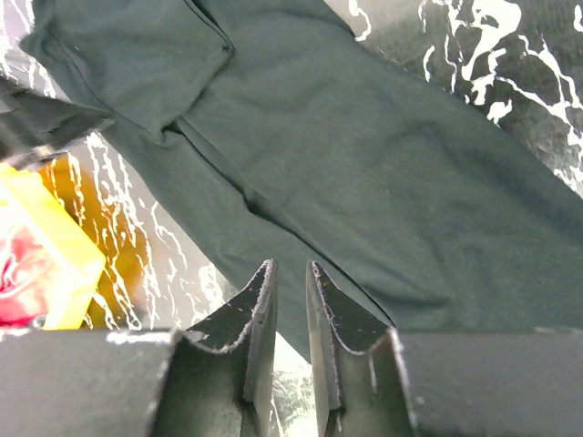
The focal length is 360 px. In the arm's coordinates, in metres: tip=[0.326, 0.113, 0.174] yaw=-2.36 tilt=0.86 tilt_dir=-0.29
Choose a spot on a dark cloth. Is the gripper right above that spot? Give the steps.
Dark cloth: at (290, 146)
Where the gripper would land: (391, 221)
Gap right in the picture ≈ -0.091 m
Gap up in the picture ≈ 0.063 m
Picture right, in the arm's axes = (cos(yaw), sin(yaw)) = (cos(-2.36), sin(-2.36)) = (-0.710, -0.704)
Picture up, in the arm's axes = (-sin(yaw), cos(yaw)) = (0.704, -0.710)
Move = gap right * picture right + gap up * picture up = -0.091 * (-0.710, -0.704) + 0.063 * (0.704, -0.710) = (0.109, 0.019) m
New position = tip + move = (0.326, 0.113) + (0.109, 0.019) = (0.435, 0.132) m
Length of the move = sqrt(0.109^2 + 0.019^2) = 0.111 m
Lined up (within 0.02 m)? 0.111 >= 0.02, so no
